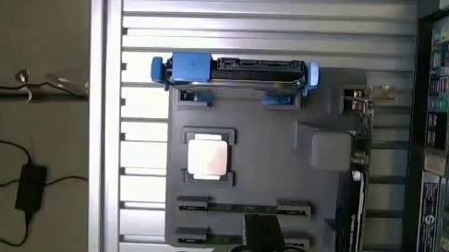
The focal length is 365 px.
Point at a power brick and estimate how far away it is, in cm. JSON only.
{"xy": [30, 184], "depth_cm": 125.8}
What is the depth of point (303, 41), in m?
0.405
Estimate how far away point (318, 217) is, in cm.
40.3
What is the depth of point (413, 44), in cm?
40.0
